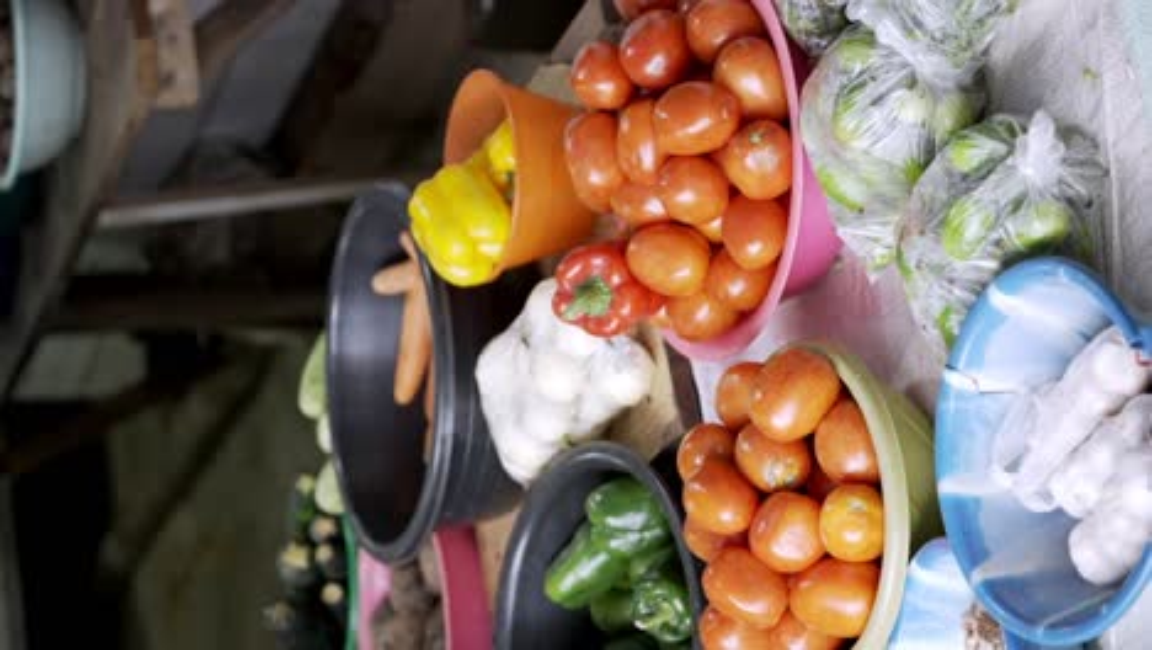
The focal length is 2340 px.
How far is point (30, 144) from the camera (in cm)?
245.0
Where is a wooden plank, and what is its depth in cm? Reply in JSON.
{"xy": [227, 200], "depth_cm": 263.2}
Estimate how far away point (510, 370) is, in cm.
178.8
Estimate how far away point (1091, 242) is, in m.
1.318
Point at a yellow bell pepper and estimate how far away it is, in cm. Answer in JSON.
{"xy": [461, 222], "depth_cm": 175.1}
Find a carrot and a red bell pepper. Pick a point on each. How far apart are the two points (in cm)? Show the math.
Carrot: pixel (412, 345), depth: about 196.6 cm
Red bell pepper: pixel (601, 291), depth: about 160.6 cm
Difference in the image plane: about 16.0 cm
Depth difference = 196.6 - 160.6 = 36.0 cm
Straight-line distance = sqrt(difference in the image plane^2 + depth difference^2) = sqrt(16.0^2 + 36.0^2) = 39.4 cm
